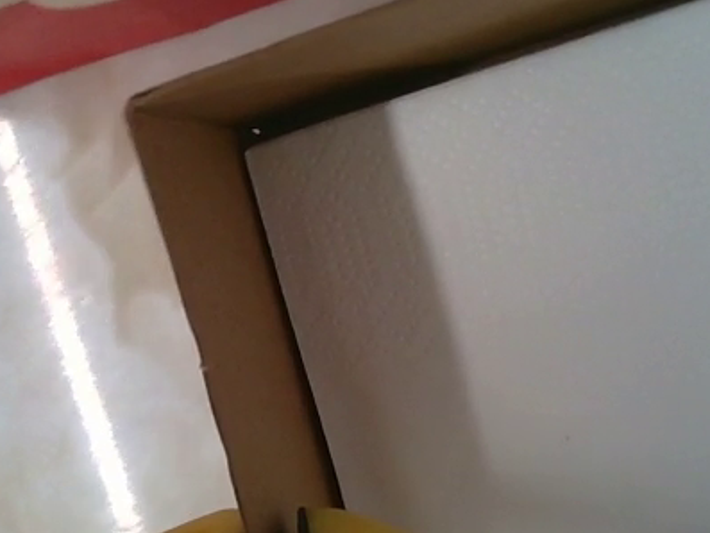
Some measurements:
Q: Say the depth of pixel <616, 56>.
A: 12.2 centimeters from the camera.
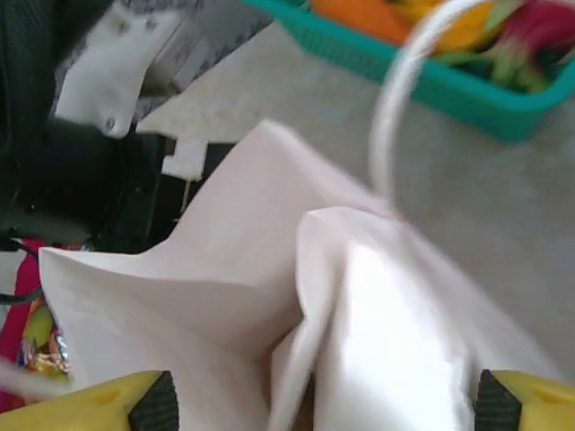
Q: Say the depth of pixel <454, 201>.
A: 44.6 centimeters from the camera.
